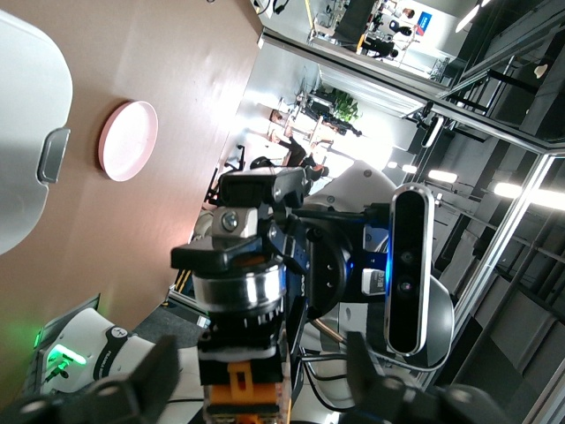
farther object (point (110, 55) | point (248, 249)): Point (110, 55)
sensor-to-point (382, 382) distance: 11.0 cm
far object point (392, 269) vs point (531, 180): Point (531, 180)
